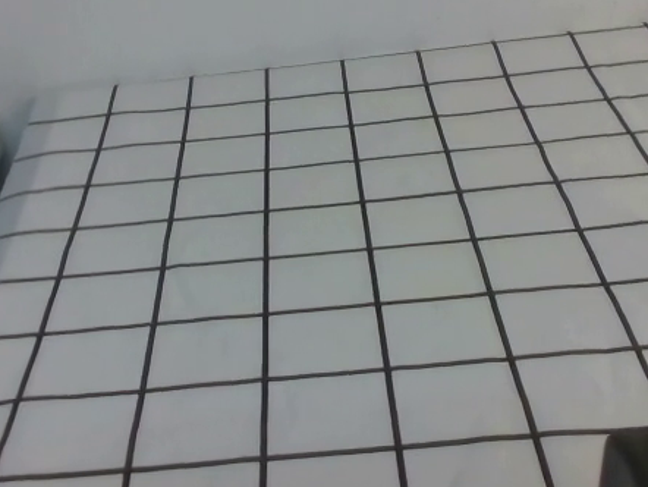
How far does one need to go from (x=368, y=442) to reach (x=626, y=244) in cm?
16.9

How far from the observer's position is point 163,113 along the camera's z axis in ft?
1.879

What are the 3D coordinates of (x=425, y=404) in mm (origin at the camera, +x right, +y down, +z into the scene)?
(40, 64, 352)

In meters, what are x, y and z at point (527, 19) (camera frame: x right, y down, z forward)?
(0.135, -0.149, 0.600)

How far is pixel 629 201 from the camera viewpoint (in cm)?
44.9

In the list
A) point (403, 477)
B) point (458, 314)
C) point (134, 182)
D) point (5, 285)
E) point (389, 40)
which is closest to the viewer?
point (403, 477)

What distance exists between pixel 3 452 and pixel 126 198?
0.180 m

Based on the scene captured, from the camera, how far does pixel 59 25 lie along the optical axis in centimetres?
58.2

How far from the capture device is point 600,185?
0.463m

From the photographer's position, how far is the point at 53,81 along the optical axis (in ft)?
1.988

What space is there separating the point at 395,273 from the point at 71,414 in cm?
15.8

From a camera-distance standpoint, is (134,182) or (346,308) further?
(134,182)

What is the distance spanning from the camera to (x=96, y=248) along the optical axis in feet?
1.510

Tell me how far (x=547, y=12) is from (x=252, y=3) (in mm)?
195

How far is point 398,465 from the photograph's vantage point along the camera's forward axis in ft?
1.078

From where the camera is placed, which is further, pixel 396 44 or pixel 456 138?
pixel 396 44

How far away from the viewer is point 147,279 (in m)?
0.434

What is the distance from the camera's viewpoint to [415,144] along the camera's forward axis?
0.514m

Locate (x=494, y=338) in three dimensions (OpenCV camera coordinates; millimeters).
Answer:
(73, 40, 380)

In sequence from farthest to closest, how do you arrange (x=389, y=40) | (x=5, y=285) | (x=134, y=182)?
(x=389, y=40)
(x=134, y=182)
(x=5, y=285)

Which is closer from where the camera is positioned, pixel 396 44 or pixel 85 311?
pixel 85 311

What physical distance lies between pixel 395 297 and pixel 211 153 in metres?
0.175
